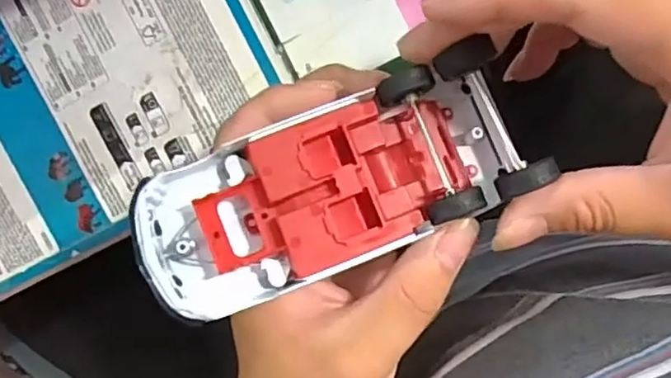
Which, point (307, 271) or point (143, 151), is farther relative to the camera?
point (143, 151)

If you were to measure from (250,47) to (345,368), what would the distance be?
0.580 feet

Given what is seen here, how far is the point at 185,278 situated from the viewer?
0.208m

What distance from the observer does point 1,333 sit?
1.639 ft

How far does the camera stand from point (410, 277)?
0.671ft

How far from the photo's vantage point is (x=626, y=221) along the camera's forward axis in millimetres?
189

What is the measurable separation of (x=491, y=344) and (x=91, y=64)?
0.243 m

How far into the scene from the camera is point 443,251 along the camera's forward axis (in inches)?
8.19

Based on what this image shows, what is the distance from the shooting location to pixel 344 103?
0.683 ft

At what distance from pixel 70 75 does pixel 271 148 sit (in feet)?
0.563

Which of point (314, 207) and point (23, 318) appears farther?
point (23, 318)

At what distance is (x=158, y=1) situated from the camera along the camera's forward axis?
0.315 metres

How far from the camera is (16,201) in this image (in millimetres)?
329

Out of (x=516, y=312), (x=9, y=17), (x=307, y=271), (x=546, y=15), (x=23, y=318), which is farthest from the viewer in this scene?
(x=23, y=318)

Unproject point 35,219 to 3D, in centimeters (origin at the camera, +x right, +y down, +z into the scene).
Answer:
(-16.1, 1.6, 33.1)

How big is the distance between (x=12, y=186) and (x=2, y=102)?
45mm

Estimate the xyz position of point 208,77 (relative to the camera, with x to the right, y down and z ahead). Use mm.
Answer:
(-66, -58, 318)

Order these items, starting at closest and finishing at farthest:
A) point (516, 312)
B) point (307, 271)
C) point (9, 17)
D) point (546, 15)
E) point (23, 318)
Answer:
point (546, 15)
point (307, 271)
point (516, 312)
point (9, 17)
point (23, 318)

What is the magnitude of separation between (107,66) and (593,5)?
0.800ft

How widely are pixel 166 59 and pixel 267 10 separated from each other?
2.29 inches

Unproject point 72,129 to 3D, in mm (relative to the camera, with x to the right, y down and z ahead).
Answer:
(-138, -31, 323)

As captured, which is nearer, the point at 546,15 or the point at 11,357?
the point at 546,15

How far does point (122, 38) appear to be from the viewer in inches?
12.47
